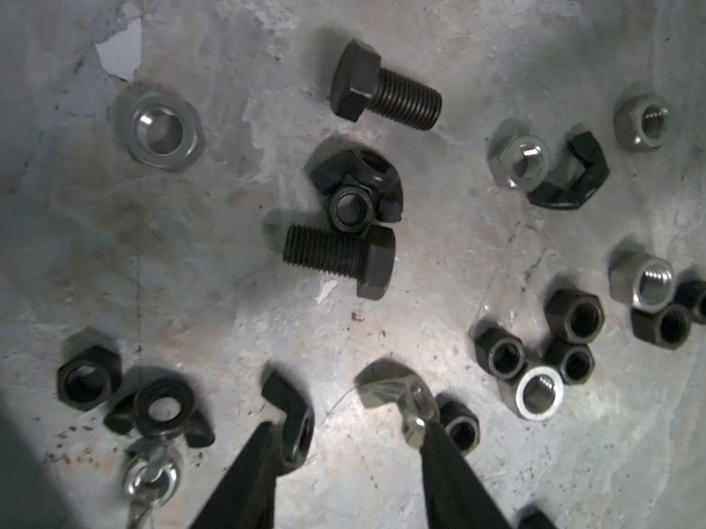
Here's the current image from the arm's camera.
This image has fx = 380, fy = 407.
**Horizontally in the photo, is the path from the black nut near (89, 378) to the silver nut near (643, 114) to the right or to the left?
A: right
B: left**
A

**which way does the silver nut near (643, 114) move in the image to get to the black nut near (89, 378), up or down?
A: down
B: up**
A

**Is the direct distance between the screw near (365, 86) and the gripper's fingertips at most 23cm?
A: Yes
B: No**
A

**Does pushing the gripper 20cm ahead make its fingertips overshoot the silver nut near (643, 114)?
A: No
B: Yes**
B

**With a forward move of 2cm, do the fingertips end up beyond where they'd be level with the black nut near (89, 378)?
A: No
B: Yes**
A

